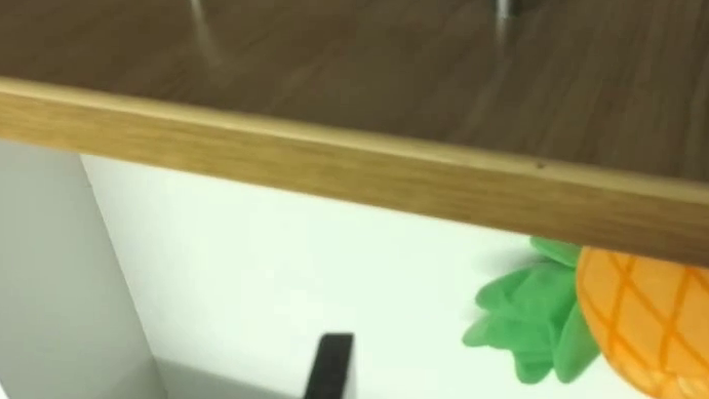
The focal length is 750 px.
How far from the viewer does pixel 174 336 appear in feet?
1.46

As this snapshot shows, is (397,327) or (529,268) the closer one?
(529,268)

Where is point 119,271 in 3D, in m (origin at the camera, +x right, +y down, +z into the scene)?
(-0.131, 0.041, 0.432)

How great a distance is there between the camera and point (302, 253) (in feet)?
1.19

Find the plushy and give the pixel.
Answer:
(693, 332)

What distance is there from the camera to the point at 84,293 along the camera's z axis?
1.352 feet

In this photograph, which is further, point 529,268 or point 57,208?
point 57,208

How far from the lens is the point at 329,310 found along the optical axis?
37.6 cm

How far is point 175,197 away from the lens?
1.247 ft

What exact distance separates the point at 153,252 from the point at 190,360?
7.9 cm

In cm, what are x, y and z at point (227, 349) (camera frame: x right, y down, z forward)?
(-7.2, 8.6, 43.0)

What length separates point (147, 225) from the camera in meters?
0.40

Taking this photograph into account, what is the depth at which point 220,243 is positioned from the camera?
1.259 ft

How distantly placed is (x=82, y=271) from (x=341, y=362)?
30.4 centimetres

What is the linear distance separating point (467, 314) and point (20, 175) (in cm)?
21.9

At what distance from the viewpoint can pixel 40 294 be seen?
385mm

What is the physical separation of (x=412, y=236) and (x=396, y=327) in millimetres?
58
